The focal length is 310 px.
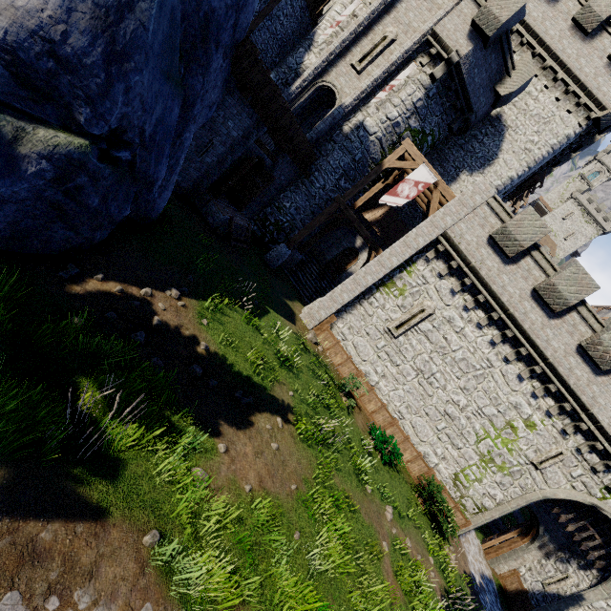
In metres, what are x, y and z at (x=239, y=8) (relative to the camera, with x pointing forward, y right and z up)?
(8.22, -1.79, 8.00)

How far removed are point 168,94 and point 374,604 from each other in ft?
42.6

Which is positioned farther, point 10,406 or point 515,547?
point 515,547

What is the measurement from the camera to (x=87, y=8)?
15.1ft

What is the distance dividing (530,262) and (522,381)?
18.2 ft

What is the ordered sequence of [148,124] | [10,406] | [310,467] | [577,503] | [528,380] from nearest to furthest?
[10,406] → [148,124] → [310,467] → [528,380] → [577,503]

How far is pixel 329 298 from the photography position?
15984 mm

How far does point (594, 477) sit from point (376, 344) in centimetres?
1117

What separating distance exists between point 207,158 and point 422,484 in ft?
57.3

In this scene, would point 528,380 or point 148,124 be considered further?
point 528,380

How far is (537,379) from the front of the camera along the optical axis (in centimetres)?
1417

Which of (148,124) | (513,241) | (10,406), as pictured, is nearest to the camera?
(10,406)

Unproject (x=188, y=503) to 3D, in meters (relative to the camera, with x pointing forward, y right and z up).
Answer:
(4.72, -1.81, -3.06)

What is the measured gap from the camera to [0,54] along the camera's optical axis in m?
4.21

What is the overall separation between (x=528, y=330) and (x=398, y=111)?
13.3 metres

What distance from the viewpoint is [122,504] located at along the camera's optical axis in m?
4.25

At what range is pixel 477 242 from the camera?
46.0ft

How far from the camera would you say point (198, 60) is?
7.88 meters

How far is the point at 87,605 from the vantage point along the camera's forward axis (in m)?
3.22

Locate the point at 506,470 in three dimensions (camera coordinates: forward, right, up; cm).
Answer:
(1471, 968, -793)

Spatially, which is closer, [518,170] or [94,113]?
[94,113]

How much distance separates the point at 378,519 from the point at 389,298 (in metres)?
9.49

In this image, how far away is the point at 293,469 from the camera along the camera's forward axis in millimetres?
8227
